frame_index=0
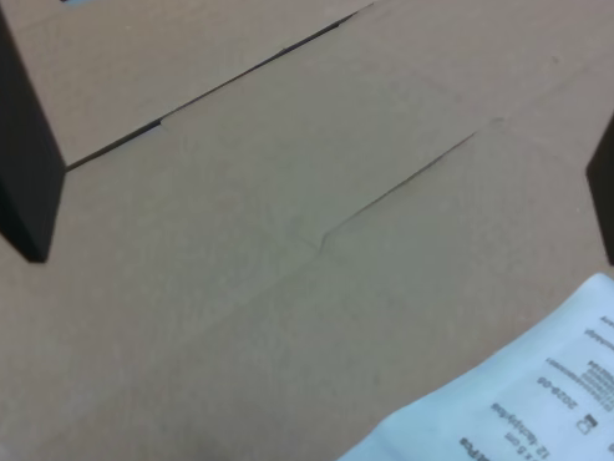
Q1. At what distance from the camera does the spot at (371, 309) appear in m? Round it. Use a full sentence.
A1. The spot at (371, 309) lies at roughly 0.19 m from the camera.

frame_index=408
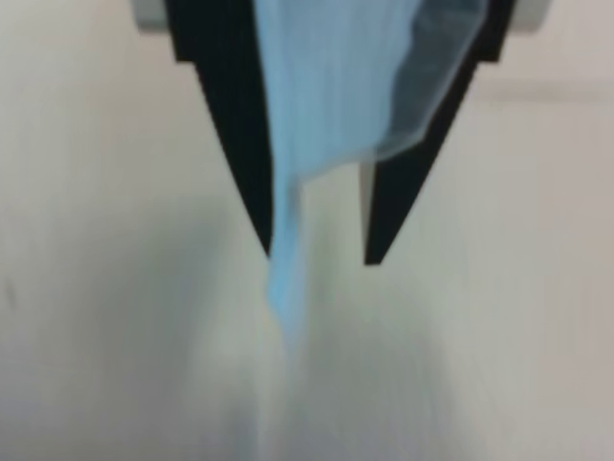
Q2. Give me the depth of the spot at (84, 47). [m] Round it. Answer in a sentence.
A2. The camera's distance to the spot at (84, 47) comes out to 0.19 m.

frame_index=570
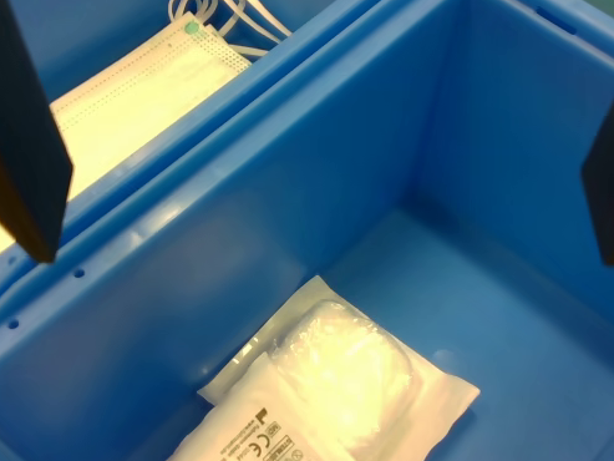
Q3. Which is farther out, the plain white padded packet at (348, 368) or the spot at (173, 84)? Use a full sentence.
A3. As for the plain white padded packet at (348, 368) and the spot at (173, 84), the farther away is the spot at (173, 84).

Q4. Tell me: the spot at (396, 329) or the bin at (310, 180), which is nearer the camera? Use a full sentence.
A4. Looking at the spot at (396, 329) and the bin at (310, 180), the camera sits closer to the bin at (310, 180).

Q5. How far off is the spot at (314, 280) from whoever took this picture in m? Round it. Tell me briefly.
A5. The camera depth at the spot at (314, 280) is 0.32 m.

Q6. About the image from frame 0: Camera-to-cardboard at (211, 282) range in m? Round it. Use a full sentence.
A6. In camera coordinates, the cardboard at (211, 282) has a depth of 0.19 m.

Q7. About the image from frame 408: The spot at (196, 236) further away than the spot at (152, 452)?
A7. yes

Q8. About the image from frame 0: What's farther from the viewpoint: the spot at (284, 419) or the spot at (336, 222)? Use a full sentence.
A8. Looking at the spot at (284, 419) and the spot at (336, 222), the one further back is the spot at (336, 222).

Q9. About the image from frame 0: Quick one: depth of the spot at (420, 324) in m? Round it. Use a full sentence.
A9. The distance between the lens and the spot at (420, 324) is 0.19 m.

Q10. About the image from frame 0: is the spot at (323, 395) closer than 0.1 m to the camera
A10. no

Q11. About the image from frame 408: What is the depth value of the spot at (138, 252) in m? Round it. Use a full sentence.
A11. The photo places the spot at (138, 252) at a depth of 0.15 m.

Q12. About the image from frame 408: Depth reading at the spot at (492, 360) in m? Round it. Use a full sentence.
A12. From where the picture was taken, the spot at (492, 360) is about 0.15 m away.

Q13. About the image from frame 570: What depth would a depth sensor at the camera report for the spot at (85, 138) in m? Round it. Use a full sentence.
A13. The spot at (85, 138) has a depth from the camera of 0.34 m.

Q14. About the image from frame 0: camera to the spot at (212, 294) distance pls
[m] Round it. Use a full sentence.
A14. From the lens, the spot at (212, 294) is about 0.19 m away.

